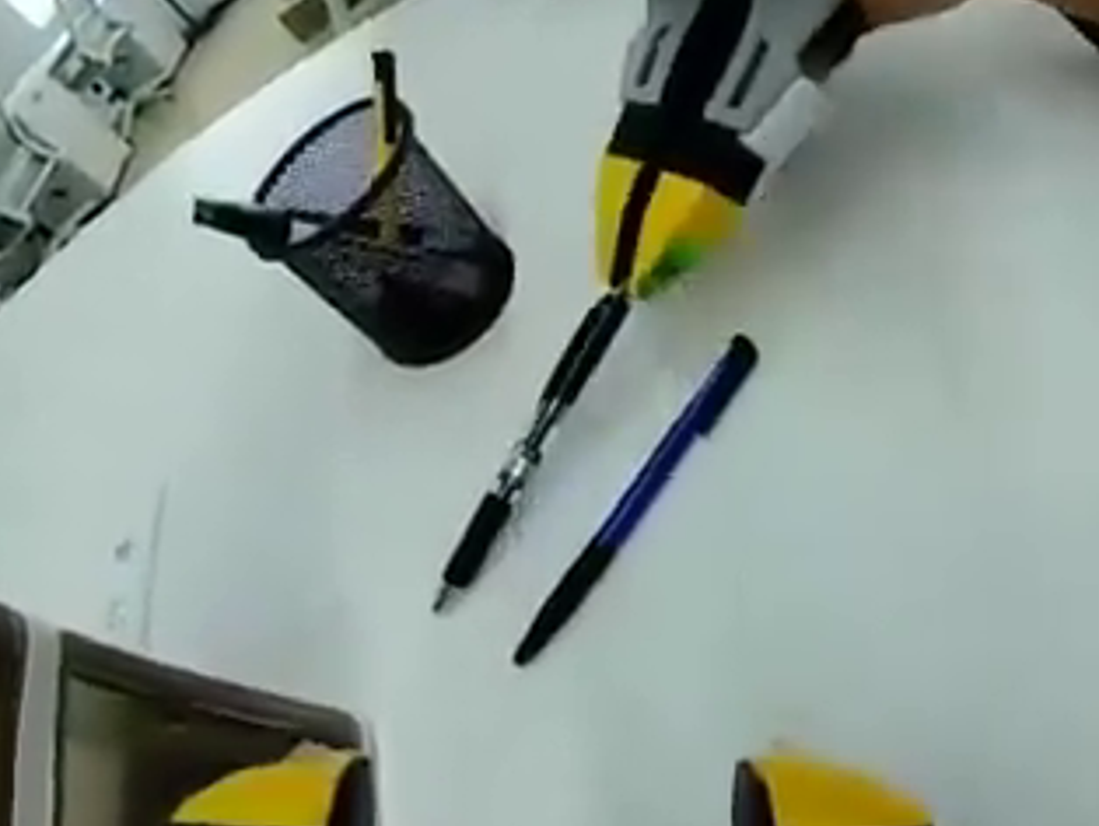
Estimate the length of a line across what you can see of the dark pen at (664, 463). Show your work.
Real size ≈ 14.3 cm
Edge pixels: (518, 664), (751, 345)
Apparent size = √((751 - 518)² + (664 - 345)²) = 395 px
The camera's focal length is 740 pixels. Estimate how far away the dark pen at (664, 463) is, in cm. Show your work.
Depth = focal length · real size / apparent size = 740 · 14.3 / 395 = 26.8 cm
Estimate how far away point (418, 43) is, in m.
0.533
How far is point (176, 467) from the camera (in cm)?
41.1
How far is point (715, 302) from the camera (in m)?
0.288
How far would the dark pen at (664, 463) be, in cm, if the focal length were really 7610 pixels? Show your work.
Depth = focal length · real size / apparent size = 7610 · 14.3 / 395 = 275.5 cm
